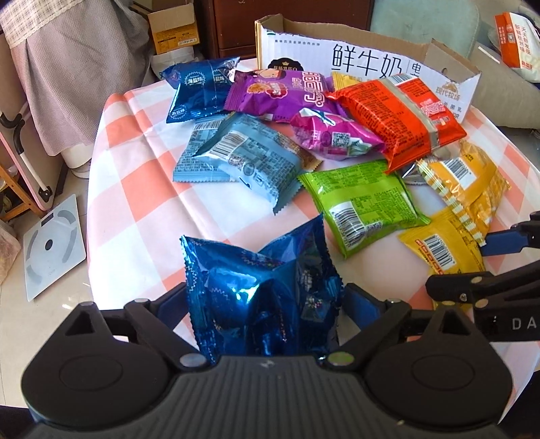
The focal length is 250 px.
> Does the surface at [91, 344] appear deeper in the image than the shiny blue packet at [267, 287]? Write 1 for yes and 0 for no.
0
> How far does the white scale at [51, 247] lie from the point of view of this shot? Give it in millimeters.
Maybe 501 millimeters.
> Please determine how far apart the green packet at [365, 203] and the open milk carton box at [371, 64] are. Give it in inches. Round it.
My estimate is 7 inches.
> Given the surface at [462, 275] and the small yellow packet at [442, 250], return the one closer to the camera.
It's the surface at [462, 275].
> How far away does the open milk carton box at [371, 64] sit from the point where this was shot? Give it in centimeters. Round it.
About 22 centimeters from the camera.
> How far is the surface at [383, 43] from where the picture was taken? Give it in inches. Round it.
The surface at [383, 43] sits about 13 inches away.
